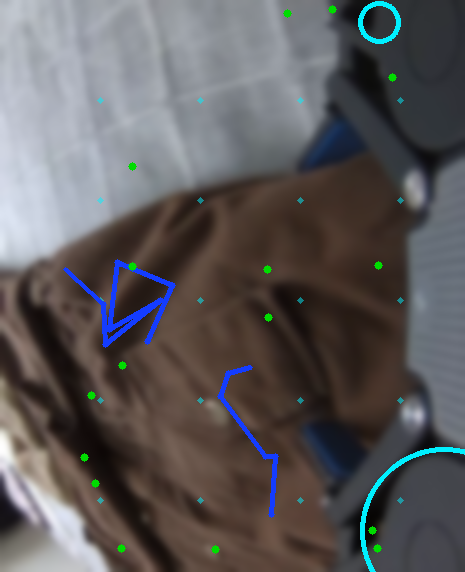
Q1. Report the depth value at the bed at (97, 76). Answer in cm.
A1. 20 cm

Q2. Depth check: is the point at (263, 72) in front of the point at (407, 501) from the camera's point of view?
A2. nope

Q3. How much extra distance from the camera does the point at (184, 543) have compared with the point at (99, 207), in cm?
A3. 9 cm

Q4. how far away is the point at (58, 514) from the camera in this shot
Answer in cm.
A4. 91 cm

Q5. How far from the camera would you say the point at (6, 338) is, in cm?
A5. 41 cm

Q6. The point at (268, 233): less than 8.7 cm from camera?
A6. nope

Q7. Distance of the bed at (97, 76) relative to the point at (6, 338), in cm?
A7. 35 cm

